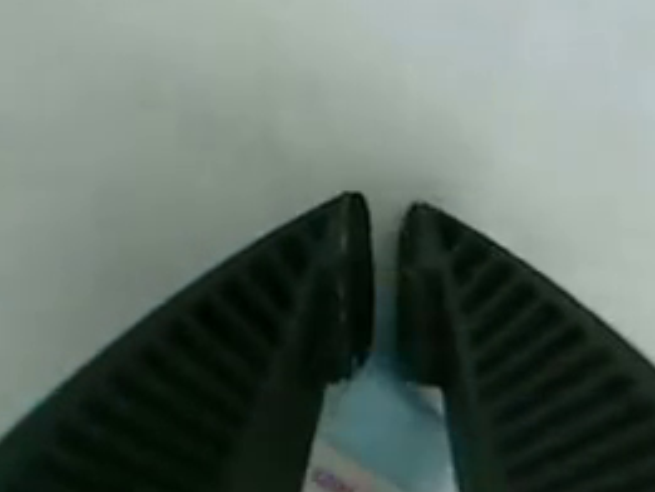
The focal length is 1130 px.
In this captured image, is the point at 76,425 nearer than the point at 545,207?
Yes

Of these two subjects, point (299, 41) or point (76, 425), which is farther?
point (299, 41)

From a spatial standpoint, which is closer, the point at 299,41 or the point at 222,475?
the point at 222,475

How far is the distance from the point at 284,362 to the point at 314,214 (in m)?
0.021

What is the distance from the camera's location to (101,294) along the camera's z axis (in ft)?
0.496

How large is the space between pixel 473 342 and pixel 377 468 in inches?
1.67

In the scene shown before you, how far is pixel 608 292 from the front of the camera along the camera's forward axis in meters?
0.135

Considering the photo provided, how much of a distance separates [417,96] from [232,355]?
0.129 feet

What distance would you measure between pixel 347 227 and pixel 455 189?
16 millimetres

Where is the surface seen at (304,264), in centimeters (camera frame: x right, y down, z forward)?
(-0.2, 0.2, 12.3)

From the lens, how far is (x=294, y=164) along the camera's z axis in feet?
0.452

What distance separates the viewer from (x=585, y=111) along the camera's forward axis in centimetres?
12.7

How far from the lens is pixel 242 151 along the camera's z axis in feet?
0.455

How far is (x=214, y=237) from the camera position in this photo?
144 millimetres

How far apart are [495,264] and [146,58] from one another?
1.96 inches

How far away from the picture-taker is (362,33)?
129mm

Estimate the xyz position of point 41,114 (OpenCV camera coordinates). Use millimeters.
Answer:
(-35, -16, 143)

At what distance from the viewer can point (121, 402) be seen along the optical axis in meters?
0.104

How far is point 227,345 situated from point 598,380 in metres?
0.035

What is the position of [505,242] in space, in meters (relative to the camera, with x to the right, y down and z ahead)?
(0.021, 0.000, 0.135)

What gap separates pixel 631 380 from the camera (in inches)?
4.14
